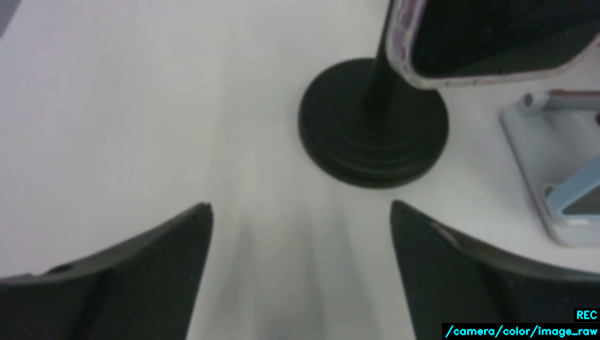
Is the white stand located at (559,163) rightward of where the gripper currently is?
yes
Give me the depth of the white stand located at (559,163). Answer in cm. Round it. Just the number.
22
